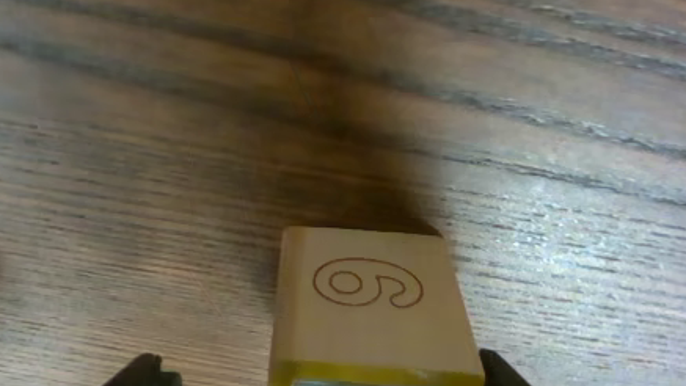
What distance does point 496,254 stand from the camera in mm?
101

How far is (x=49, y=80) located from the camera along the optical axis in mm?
78

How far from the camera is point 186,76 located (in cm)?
7.9

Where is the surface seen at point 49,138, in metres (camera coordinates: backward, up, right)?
(-0.084, 0.010, -0.051)

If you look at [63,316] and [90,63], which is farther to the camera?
[63,316]

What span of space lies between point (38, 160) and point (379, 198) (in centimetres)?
6.2

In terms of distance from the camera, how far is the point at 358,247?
90 millimetres

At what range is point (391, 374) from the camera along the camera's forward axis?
0.230ft

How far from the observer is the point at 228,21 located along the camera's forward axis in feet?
0.245

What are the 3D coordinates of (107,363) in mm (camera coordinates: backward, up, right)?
(-118, -42, -57)

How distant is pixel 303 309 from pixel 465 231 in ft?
0.122

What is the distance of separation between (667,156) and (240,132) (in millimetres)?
71

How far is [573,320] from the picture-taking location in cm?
11.2

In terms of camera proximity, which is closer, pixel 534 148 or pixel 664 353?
pixel 534 148

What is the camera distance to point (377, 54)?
7.8 cm

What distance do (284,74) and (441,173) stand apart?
0.105ft

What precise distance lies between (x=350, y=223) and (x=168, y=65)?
4.3cm

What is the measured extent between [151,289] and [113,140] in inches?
1.40

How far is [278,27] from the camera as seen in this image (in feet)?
0.247

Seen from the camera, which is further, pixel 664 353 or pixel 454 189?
pixel 664 353

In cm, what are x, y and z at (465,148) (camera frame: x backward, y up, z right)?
(-8.8, 0.7, 2.0)
